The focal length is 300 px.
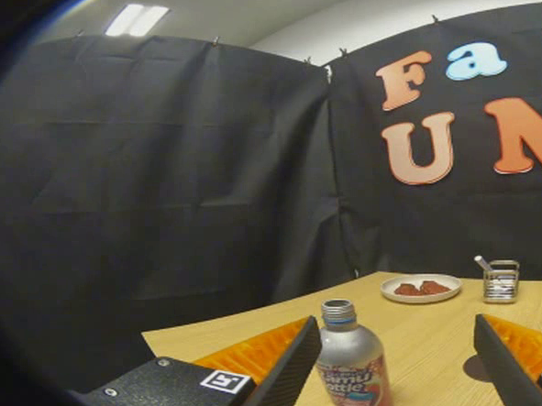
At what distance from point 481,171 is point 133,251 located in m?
1.31

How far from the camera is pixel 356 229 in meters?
1.41

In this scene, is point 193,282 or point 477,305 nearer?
point 477,305

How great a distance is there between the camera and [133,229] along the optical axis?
106.6cm

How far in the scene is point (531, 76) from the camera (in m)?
0.62

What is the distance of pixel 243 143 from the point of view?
1.33m

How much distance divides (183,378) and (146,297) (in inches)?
45.16

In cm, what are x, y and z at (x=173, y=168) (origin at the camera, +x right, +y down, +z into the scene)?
(-40.2, -15.6, 116.4)

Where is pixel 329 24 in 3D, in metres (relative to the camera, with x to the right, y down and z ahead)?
(0.287, -1.561, 1.897)

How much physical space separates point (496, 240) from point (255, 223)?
3.179 feet

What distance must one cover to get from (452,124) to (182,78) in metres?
1.15

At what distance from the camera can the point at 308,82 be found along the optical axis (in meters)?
1.53

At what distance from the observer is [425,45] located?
40.68 inches

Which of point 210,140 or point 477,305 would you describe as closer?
point 477,305

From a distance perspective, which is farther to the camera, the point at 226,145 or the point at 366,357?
the point at 226,145

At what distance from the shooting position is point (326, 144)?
61.27 inches

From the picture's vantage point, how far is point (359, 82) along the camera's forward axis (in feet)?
4.71

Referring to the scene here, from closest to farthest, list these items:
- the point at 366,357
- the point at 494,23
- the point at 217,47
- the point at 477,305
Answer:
the point at 366,357
the point at 477,305
the point at 494,23
the point at 217,47

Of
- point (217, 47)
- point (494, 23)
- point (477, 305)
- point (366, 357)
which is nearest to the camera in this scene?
point (366, 357)

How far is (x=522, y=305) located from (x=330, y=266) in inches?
39.85

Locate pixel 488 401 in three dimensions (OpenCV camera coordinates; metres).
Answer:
(0.217, 0.271, 0.202)

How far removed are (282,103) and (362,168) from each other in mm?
555

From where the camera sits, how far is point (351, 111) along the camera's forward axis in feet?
4.85
